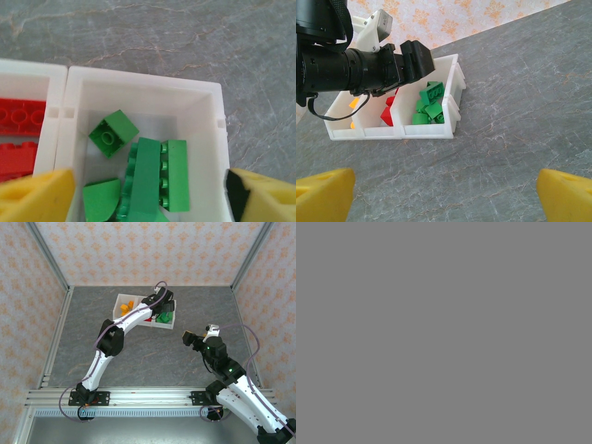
Left or right of the gripper: the containers seen at 421,131? Format: JSON
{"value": "left"}
how far till the fingertips are even with the containers seen at 421,131
Measure in mm. Format: JSON
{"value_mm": 235}
